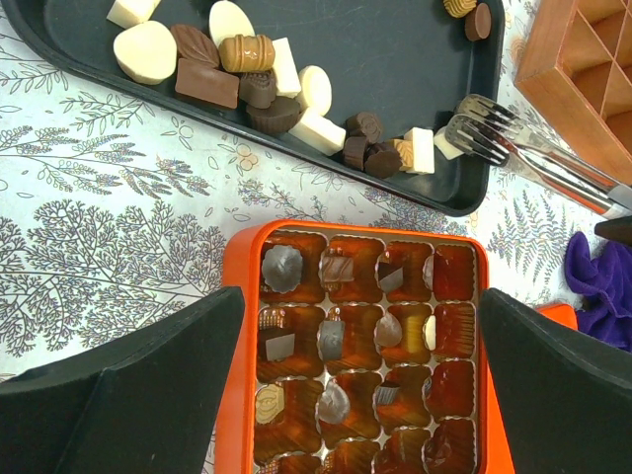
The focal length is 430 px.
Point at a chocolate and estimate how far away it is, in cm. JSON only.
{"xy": [195, 44], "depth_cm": 25.3}
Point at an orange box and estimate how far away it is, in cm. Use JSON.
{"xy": [241, 256], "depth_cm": 23.9}
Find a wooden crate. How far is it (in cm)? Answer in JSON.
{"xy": [591, 63], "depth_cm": 48.8}
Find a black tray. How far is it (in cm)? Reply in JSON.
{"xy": [390, 46], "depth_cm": 35.7}
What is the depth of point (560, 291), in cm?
47.2
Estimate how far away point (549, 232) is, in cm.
46.8
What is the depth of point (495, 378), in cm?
13.2
